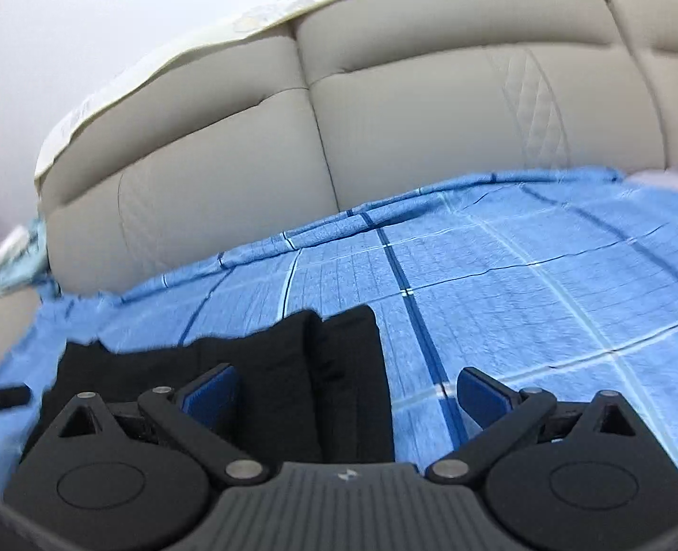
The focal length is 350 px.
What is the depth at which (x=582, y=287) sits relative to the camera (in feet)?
0.66

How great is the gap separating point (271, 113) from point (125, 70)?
360 mm

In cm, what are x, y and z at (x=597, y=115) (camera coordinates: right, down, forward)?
(41.3, -26.1, 41.1)

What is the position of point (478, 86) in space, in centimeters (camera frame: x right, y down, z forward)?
(20.3, -28.0, 43.8)

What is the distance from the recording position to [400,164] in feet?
1.58

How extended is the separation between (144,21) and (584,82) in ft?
3.00

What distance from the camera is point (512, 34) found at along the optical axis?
1.399 feet

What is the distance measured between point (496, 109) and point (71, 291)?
86.0 centimetres

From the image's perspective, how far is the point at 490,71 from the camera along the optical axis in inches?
17.02

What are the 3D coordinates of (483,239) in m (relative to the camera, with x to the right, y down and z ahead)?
(0.132, -0.033, 0.304)

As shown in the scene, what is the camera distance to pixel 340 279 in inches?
12.62

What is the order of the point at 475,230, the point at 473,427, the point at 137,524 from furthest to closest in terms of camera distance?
the point at 475,230 > the point at 473,427 > the point at 137,524

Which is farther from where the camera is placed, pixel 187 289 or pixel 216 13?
pixel 216 13

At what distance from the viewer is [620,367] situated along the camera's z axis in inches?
5.47

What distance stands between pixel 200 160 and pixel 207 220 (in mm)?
99

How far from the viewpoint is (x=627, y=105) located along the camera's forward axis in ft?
1.33

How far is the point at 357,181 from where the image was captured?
1.648 feet

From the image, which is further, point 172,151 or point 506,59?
point 172,151

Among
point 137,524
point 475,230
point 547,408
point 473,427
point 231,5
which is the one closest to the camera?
point 137,524

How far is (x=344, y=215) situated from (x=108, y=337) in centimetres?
36.5

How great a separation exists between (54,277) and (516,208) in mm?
888

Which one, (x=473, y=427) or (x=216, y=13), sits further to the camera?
(x=216, y=13)

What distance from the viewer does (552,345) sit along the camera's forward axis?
0.17 metres
